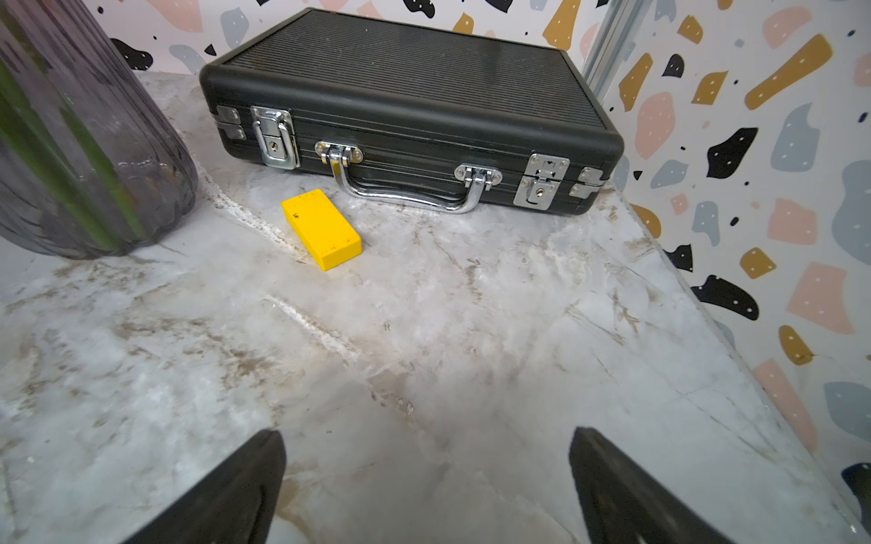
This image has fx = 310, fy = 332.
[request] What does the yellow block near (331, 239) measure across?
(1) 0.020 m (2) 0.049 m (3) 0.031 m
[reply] 3
